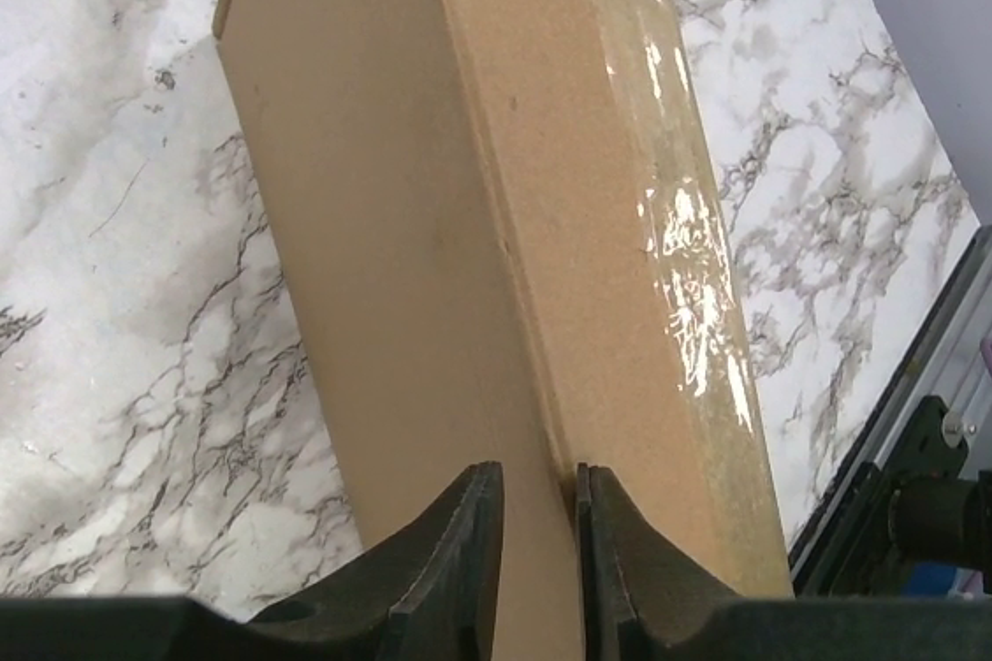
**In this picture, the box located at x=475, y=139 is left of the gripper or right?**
left

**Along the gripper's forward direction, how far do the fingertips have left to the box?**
5.4 cm

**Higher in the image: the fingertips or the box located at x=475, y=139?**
the box located at x=475, y=139

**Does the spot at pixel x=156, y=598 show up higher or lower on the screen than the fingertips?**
lower

